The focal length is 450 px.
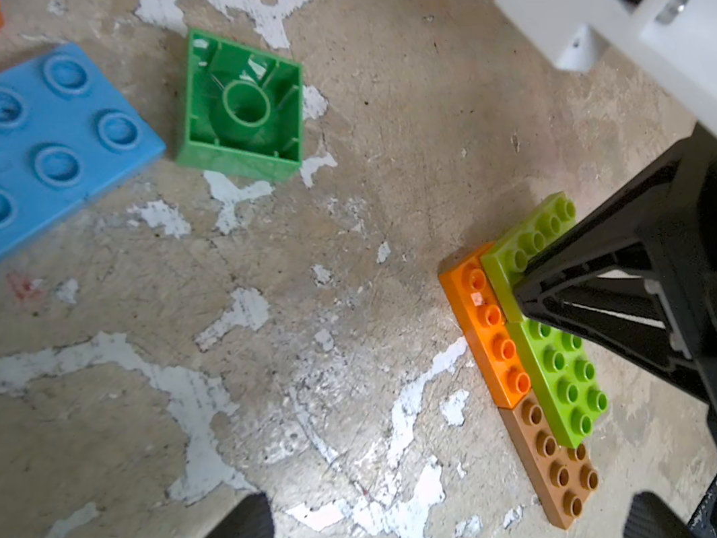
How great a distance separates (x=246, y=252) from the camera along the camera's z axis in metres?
0.159

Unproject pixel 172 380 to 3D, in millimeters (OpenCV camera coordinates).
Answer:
(-51, 30, 145)

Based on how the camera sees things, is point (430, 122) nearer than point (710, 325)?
No

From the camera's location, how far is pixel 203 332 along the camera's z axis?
0.150 m

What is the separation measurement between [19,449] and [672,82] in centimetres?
17.0

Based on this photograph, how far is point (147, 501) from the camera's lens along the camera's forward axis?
0.457 ft

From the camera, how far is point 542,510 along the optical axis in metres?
0.204

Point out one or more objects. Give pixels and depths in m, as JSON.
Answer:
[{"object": "tan-brown brick", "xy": [557, 467], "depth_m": 0.195}, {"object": "dark green square", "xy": [240, 104], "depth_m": 0.146}]

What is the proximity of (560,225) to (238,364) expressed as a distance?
14.9cm

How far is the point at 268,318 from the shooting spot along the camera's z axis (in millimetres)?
159

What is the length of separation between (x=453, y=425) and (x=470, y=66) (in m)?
0.158

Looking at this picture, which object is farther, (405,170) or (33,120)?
(405,170)

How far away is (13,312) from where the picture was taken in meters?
0.133

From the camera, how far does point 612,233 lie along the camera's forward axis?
127 millimetres

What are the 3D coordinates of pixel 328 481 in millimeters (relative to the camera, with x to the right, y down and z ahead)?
(-8, 68, 161)

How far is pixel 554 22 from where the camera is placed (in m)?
0.095

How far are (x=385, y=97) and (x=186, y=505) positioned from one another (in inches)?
5.91

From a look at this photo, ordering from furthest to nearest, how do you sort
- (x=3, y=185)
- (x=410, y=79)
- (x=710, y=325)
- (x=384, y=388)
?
(x=410, y=79) > (x=384, y=388) > (x=3, y=185) > (x=710, y=325)
